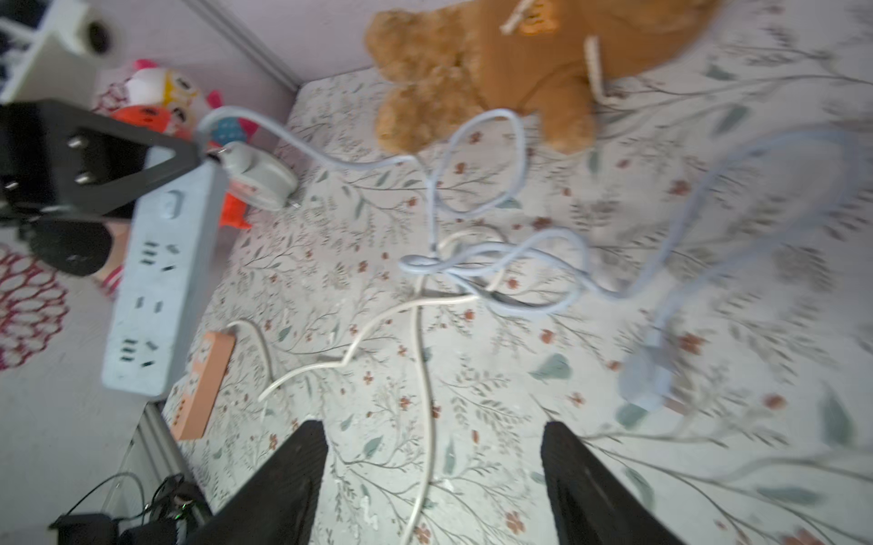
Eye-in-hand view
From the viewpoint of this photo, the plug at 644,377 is 227 millimetres away.
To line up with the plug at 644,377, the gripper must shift right.
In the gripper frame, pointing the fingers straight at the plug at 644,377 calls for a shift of 156 millimetres right and 82 millimetres down.
